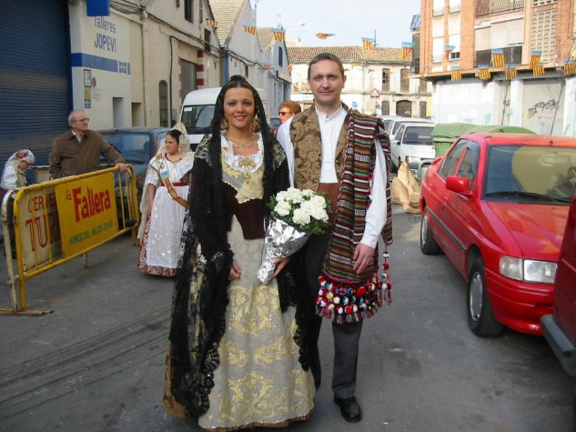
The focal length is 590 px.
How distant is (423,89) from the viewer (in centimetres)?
6394

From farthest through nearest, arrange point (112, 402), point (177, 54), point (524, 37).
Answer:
point (524, 37)
point (177, 54)
point (112, 402)

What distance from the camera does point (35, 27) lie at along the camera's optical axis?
12.1 metres

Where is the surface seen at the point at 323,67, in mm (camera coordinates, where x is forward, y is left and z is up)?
(3093, -187, 780)

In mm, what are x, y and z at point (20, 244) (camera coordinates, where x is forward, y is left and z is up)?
(5326, 2422, -255)

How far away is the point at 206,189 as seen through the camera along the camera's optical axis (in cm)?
296

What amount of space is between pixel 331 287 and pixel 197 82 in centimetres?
2190

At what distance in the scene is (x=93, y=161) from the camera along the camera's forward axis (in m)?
7.67

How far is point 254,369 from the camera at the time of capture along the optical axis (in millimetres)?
3032

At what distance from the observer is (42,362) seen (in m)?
4.31

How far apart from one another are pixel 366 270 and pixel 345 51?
6667cm

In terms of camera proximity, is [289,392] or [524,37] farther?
[524,37]

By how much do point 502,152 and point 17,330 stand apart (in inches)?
188

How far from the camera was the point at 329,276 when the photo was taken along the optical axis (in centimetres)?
317

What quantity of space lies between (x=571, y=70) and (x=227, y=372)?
26171 millimetres

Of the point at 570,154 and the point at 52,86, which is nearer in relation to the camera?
the point at 570,154

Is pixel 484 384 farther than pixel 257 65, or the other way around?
pixel 257 65

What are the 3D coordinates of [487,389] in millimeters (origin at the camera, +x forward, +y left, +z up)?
(3918, -1326, -1156)

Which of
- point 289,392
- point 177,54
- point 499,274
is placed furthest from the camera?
point 177,54

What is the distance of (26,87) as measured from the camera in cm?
1179

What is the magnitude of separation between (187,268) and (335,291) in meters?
0.79

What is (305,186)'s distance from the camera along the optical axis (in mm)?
3144

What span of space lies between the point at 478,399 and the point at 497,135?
141 inches
